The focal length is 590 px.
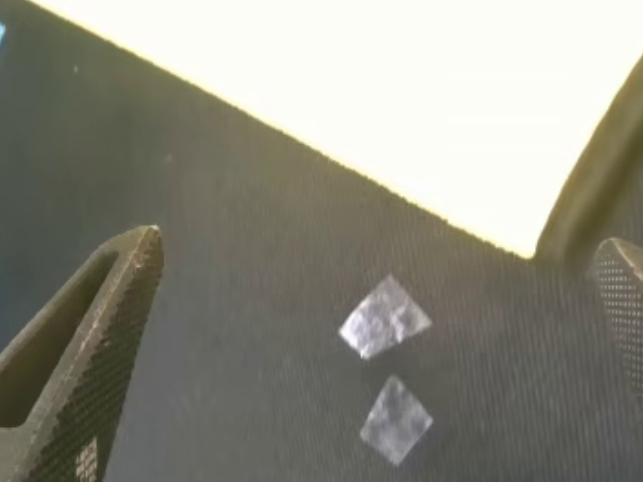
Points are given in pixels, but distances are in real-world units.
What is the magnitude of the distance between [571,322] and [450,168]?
59 mm

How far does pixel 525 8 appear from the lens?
0.163 m

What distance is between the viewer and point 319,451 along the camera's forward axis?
21.5cm

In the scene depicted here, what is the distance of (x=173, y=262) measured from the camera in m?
0.228

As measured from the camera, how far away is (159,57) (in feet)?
0.703

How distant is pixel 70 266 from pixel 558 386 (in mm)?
194

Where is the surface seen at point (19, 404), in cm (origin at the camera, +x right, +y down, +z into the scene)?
(-4.3, 2.3, 8.2)

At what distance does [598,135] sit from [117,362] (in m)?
0.134

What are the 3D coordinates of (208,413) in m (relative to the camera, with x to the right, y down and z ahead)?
(-0.045, 0.069, 0.232)

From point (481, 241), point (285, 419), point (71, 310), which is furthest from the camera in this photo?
point (285, 419)

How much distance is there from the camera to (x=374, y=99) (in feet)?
0.598

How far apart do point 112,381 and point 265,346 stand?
12.3 cm

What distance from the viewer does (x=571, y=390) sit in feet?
0.583

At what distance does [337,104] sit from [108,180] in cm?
10.2

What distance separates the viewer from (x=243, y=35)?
19.8 cm

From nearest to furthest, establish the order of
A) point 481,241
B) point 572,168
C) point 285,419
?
point 572,168, point 481,241, point 285,419

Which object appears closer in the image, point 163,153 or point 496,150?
point 496,150

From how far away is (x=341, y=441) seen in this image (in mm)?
211

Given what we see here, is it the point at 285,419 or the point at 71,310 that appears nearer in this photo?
the point at 71,310

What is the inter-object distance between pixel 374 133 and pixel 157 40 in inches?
3.48

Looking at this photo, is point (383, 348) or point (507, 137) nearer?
point (507, 137)

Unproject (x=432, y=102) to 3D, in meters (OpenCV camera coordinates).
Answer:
(0.033, -0.040, 0.175)

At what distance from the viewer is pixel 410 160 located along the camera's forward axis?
179mm
